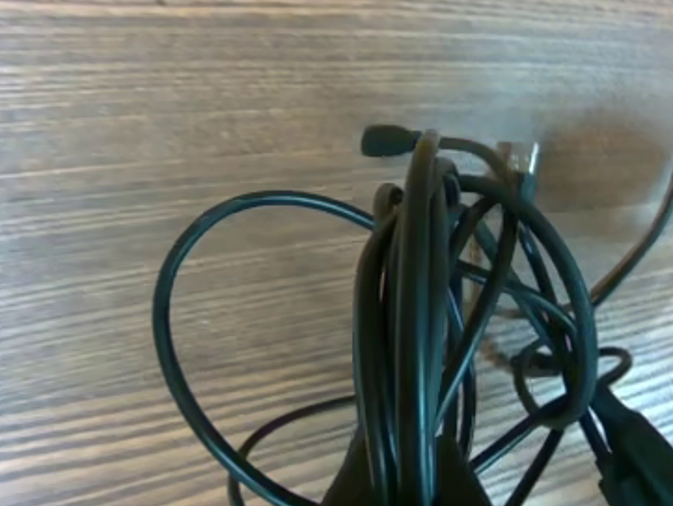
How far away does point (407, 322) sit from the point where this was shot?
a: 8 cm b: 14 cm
a
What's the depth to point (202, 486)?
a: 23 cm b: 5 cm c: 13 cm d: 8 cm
a
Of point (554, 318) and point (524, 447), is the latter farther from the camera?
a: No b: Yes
b
